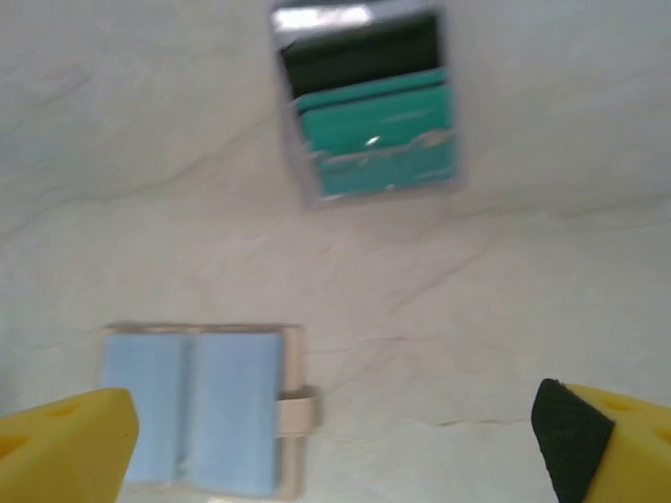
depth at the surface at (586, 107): 25.0 centimeters
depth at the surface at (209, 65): 33.3 centimeters
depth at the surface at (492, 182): 25.6 centimeters
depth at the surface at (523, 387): 23.0 centimeters
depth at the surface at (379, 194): 27.3 centimeters
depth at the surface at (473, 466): 22.8 centimeters
